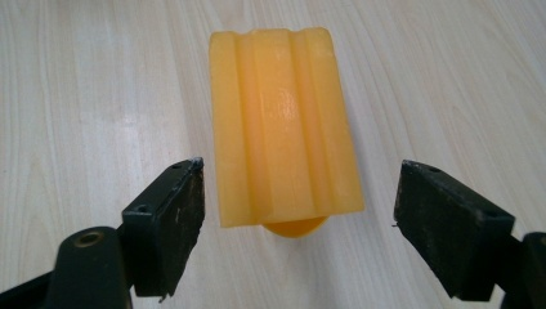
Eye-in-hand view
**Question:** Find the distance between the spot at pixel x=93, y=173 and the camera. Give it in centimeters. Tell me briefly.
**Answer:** 21.8 cm or so.

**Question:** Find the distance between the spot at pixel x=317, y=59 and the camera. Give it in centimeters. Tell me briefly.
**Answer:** 15.6 cm or so.

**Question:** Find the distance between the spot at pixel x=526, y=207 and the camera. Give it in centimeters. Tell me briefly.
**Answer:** 23.6 cm or so.

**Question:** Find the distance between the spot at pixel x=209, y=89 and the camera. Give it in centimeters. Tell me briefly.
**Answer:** 24.3 cm or so.

